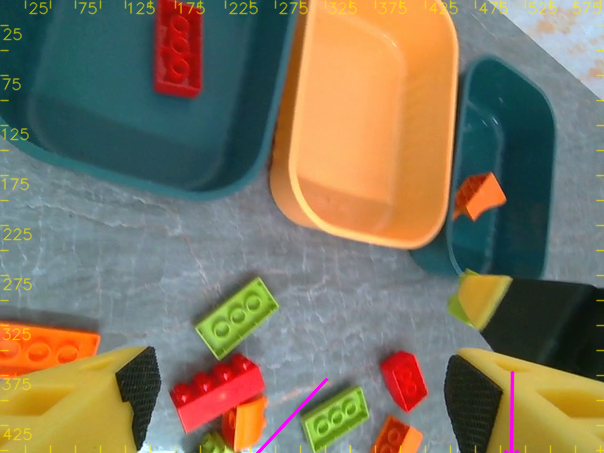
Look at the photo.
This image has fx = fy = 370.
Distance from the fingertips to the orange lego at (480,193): fifteen inches.
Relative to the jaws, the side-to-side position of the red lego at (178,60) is four inches to the left.
